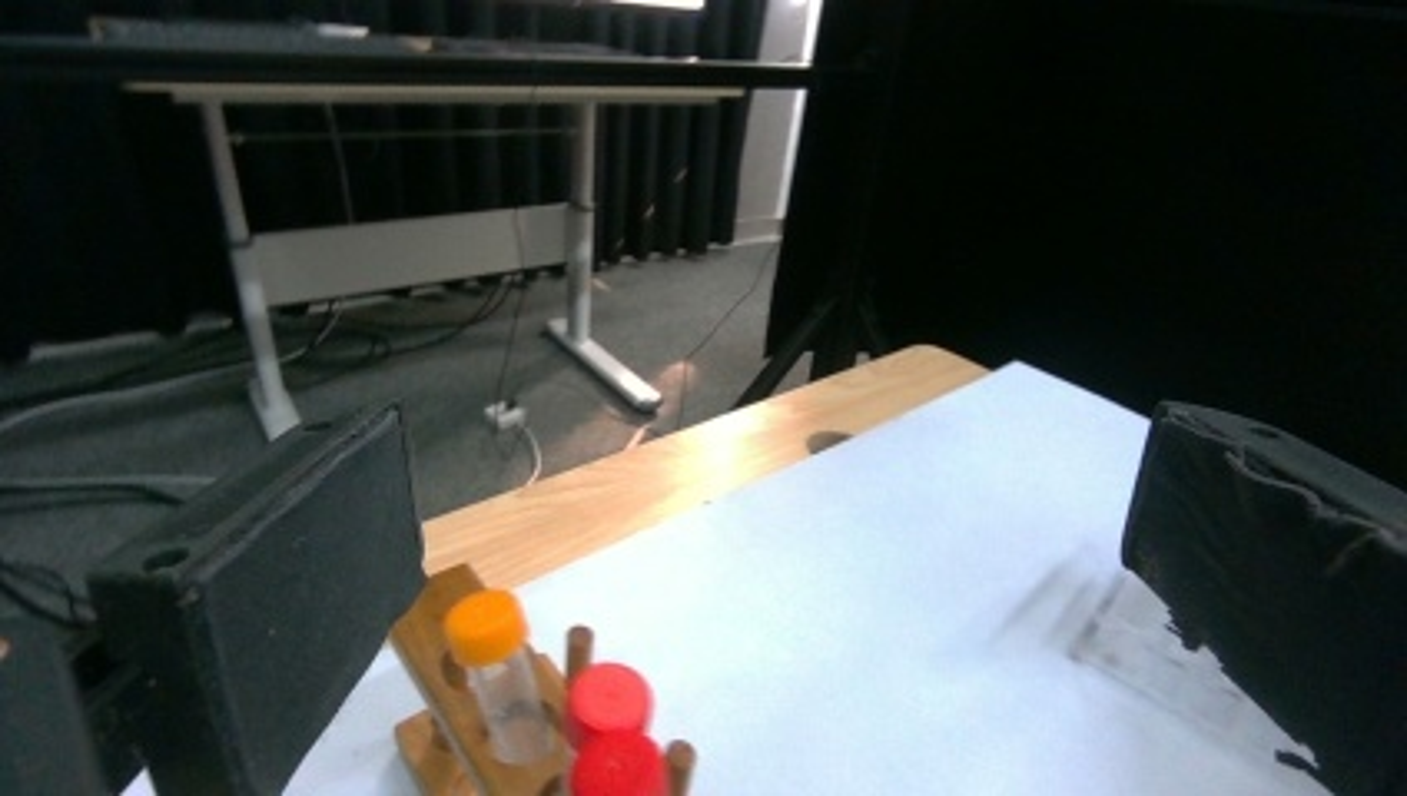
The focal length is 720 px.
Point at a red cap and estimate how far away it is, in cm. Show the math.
Location: (608, 698)
Endpoints: (568, 710), (648, 690)
Size in the image = sqrt((648 - 568)^2 + (710 - 690)^2) = 82 px
Real size ≈ 2.0 cm
Distance = focal length * real size / size in the image = 720 * 2.0 / 82 = 17.6 cm
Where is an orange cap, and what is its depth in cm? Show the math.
Location: (486, 625)
Endpoints: (469, 597), (500, 659)
Size in the image = sqrt((500 - 469)^2 + (659 - 597)^2) = 69 px
Real size ≈ 1.9 cm
Distance = focal length * real size / size in the image = 720 * 1.9 / 69 = 19.8 cm
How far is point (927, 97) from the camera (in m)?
1.40
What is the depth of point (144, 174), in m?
1.63
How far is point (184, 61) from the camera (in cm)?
78.1
